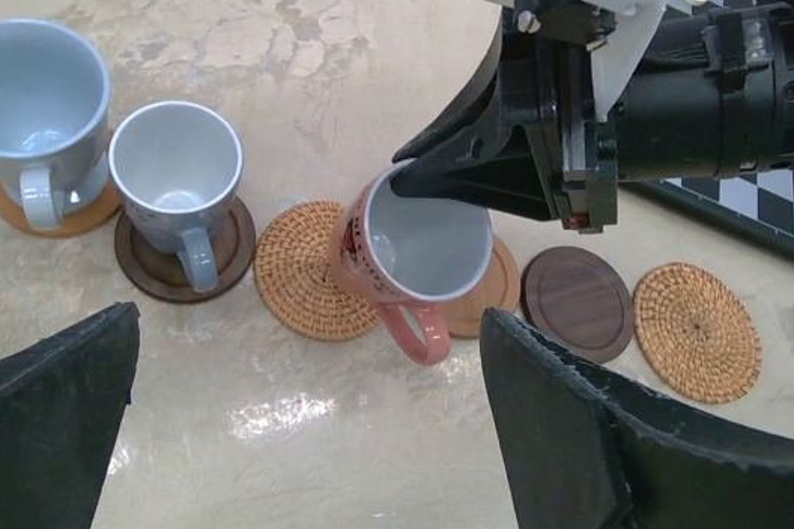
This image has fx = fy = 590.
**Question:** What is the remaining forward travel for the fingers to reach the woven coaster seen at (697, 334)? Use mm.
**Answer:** around 146mm

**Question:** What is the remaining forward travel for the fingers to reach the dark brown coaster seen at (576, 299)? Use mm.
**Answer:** around 160mm

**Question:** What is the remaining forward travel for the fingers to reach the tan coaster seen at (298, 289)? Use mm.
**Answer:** around 143mm

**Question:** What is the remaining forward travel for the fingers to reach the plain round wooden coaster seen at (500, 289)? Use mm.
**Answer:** around 160mm

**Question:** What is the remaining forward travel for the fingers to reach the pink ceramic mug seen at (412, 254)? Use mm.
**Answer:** around 115mm

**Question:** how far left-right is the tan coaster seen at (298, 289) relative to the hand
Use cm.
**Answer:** 1.8cm to the left

